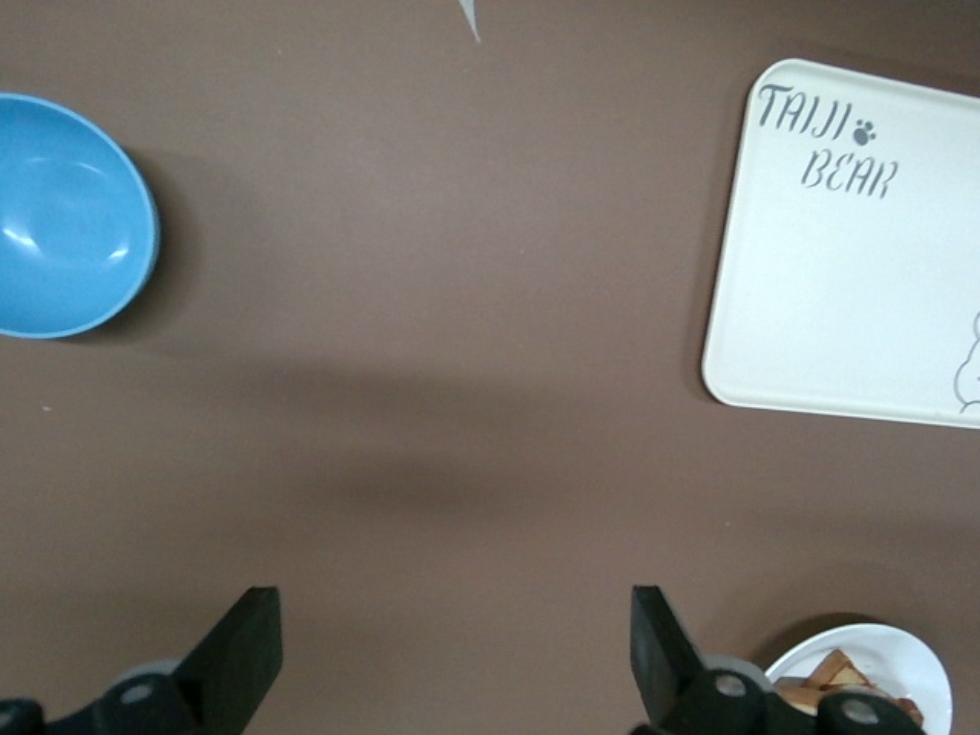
Measure the gap from the fingertips to the blue bowl @ [80, 230]. In metres, please. Tell me briefly.
From the fingertips, the distance to the blue bowl @ [80, 230] comes to 0.365 m.

